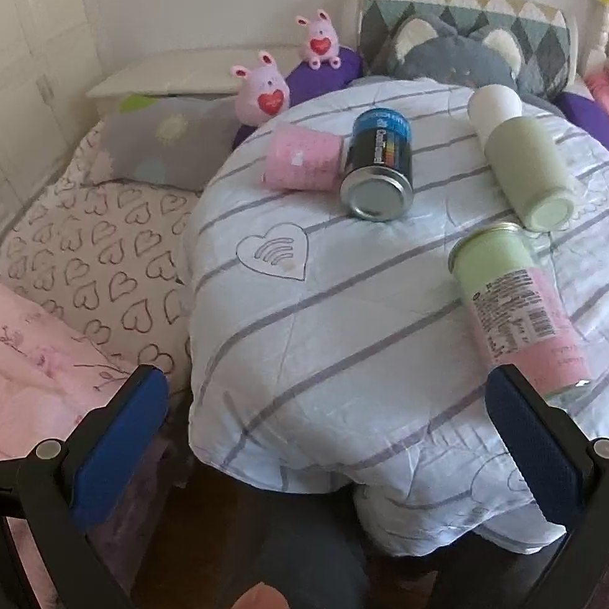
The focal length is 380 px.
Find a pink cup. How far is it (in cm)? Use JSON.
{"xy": [299, 158], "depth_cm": 34.3}
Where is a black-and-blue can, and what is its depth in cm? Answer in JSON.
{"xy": [380, 166], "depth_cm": 30.7}
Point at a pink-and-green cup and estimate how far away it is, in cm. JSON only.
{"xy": [518, 309], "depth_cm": 21.1}
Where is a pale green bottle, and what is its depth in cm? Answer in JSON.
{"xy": [526, 169], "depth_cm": 31.6}
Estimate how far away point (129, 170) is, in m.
1.093
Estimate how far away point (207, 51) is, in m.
1.443
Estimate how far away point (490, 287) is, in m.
0.233
